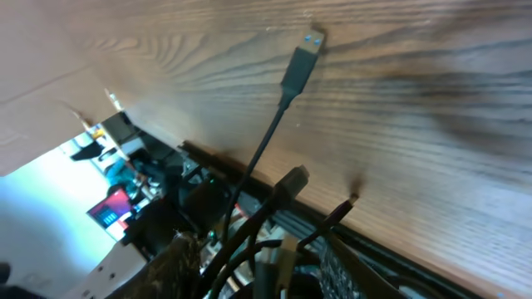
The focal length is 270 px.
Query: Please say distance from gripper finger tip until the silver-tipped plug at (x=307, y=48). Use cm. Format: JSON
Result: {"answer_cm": 12.8}
